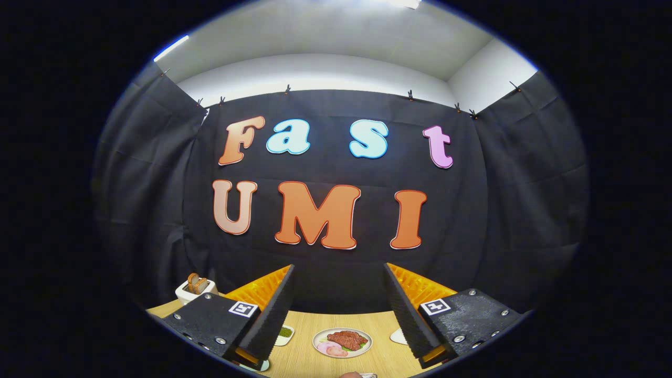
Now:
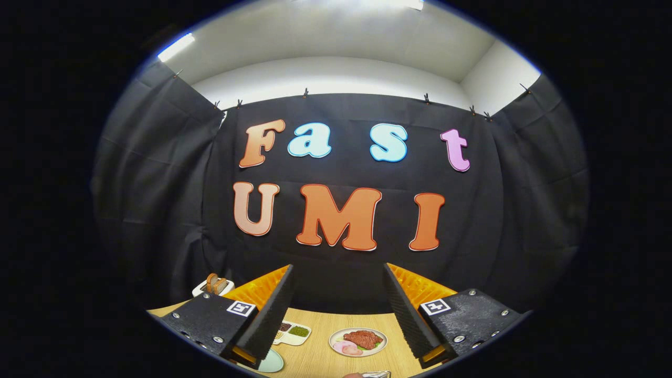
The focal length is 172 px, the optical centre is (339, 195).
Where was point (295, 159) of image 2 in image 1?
[273, 156]
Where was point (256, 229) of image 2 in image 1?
[235, 228]
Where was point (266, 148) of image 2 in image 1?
[245, 145]
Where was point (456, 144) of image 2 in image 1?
[439, 141]
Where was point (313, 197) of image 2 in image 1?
[290, 194]
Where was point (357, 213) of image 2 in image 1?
[335, 211]
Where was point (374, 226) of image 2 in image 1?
[353, 224]
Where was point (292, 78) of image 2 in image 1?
[276, 75]
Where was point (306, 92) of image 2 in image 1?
[288, 89]
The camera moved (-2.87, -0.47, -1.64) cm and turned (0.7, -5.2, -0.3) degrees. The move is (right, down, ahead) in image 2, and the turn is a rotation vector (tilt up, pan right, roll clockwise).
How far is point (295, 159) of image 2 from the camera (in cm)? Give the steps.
Match in image 1: (273, 156)
Lens distortion: too large to triangulate
Depth by eye ≈ 82.5 cm
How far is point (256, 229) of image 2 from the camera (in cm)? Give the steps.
Match in image 1: (235, 228)
Lens distortion: too large to triangulate
Depth by eye ≈ 81.1 cm
